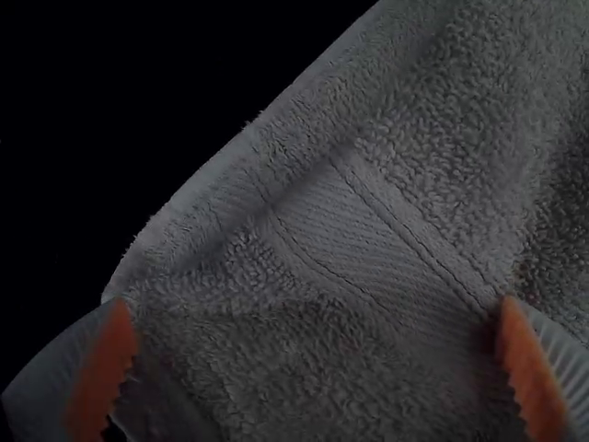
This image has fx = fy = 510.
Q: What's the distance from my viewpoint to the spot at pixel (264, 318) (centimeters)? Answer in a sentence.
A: In this image, the depth of the spot at pixel (264, 318) is roughly 13.9 cm.
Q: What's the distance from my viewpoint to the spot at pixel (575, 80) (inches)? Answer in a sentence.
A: In this image, the depth of the spot at pixel (575, 80) is roughly 5.2 in.
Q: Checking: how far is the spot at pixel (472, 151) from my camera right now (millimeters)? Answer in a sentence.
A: The spot at pixel (472, 151) sits 134 mm from the camera.
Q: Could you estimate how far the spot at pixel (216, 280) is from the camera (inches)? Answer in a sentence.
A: The camera is separated from the spot at pixel (216, 280) by 5.6 in.
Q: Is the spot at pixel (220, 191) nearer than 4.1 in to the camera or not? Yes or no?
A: no
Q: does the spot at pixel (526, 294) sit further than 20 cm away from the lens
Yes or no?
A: no
